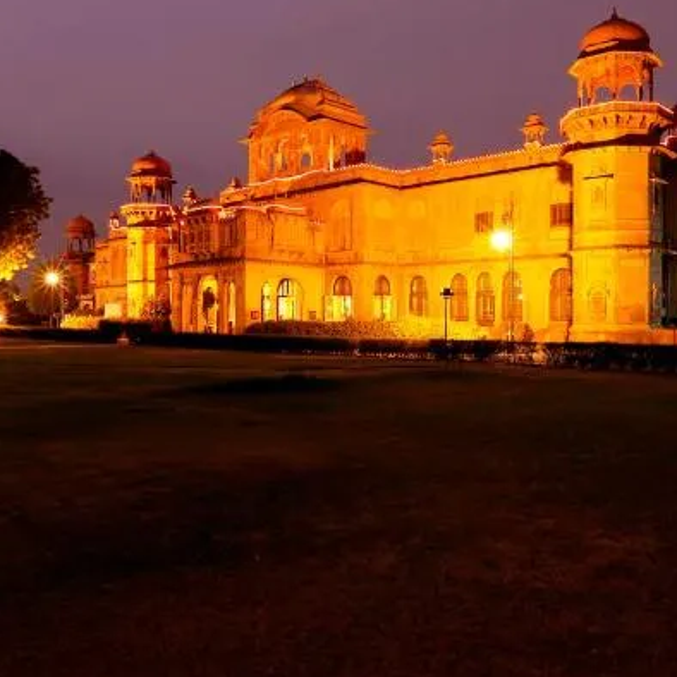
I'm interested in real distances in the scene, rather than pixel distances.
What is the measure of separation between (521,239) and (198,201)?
2642 cm

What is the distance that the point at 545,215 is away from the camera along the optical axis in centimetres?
4398

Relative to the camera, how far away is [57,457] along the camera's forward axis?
31.4 feet

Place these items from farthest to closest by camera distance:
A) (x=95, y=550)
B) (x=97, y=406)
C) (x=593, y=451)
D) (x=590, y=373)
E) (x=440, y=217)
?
(x=440, y=217)
(x=590, y=373)
(x=97, y=406)
(x=593, y=451)
(x=95, y=550)

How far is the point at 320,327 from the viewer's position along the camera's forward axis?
139 feet

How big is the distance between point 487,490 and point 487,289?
39.9 m

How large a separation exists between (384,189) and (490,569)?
45885 millimetres

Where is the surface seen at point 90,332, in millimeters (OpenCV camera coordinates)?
(-15691, -405, 51260)

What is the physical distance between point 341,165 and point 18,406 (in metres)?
41.2

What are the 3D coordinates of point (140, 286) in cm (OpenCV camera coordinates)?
(-1606, -429, 6540)

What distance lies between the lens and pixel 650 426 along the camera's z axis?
39.3 ft

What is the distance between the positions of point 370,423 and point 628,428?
3908mm

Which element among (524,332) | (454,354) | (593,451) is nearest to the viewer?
(593,451)

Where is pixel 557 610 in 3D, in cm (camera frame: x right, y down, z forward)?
(127, 157, 456)

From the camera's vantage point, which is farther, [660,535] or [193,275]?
[193,275]

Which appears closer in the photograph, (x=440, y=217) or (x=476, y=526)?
(x=476, y=526)

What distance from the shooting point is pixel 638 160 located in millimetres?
37644

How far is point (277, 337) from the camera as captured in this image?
3685cm

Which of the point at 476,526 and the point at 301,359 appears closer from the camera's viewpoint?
the point at 476,526

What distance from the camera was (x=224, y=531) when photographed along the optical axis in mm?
6288

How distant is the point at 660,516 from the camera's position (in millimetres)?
6599

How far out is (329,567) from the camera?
5375 mm

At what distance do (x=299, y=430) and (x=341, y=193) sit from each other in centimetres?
3938
